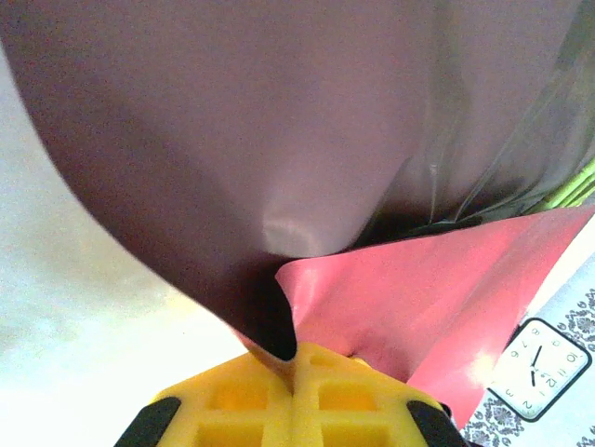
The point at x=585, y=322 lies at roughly 696 millimeters from the camera.
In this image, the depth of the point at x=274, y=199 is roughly 101 millimeters.
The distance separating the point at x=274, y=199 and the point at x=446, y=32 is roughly 74 millimeters.
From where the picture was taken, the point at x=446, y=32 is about 110 millimeters away.
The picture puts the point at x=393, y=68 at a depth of 102 millimeters.
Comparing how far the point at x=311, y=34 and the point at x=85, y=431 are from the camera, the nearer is the point at x=311, y=34.
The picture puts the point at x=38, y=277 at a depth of 74 millimeters.
